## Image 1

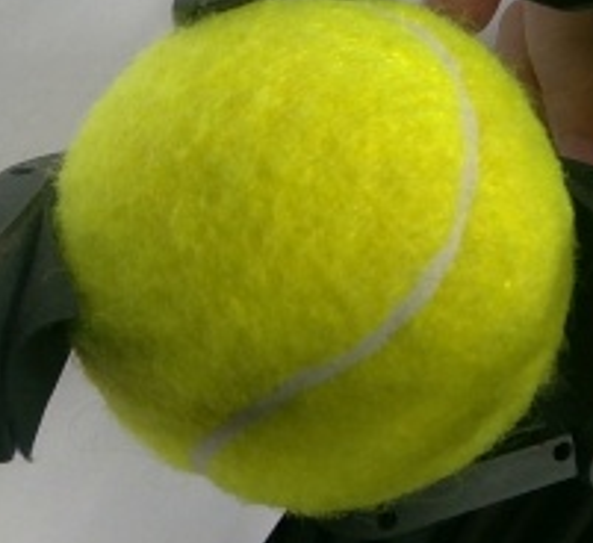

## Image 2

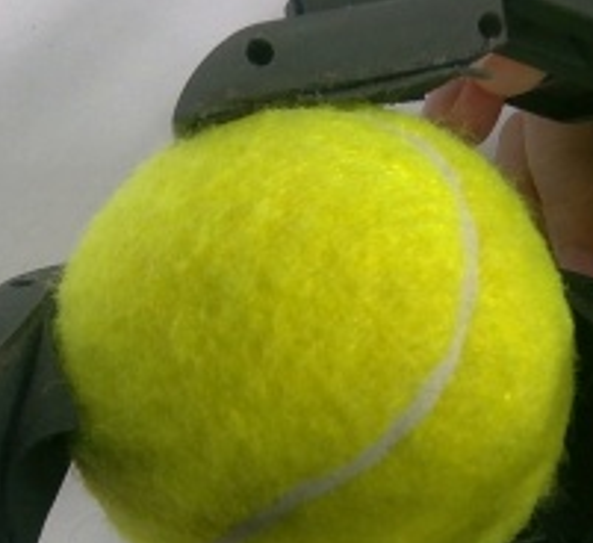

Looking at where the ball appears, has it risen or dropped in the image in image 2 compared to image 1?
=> Dropped.
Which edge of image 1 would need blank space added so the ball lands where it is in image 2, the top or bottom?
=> Top.
